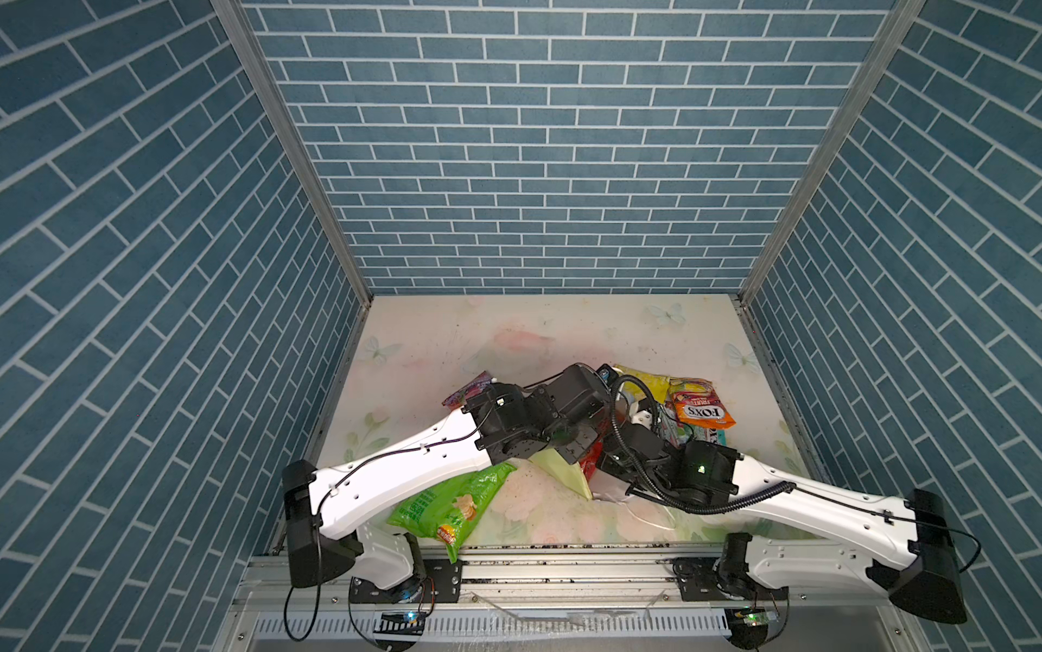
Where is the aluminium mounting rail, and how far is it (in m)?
(509, 603), 0.734 m
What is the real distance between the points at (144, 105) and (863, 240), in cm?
125.9
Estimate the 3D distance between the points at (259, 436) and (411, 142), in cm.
70.0
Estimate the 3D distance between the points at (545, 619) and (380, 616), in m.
0.30
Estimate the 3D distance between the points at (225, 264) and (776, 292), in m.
1.31
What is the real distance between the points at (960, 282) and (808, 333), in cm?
36.8
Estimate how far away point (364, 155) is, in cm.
93.2
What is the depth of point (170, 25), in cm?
61.7
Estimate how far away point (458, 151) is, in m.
0.92
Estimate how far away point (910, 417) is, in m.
0.72
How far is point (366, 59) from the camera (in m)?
0.78
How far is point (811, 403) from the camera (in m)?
0.99
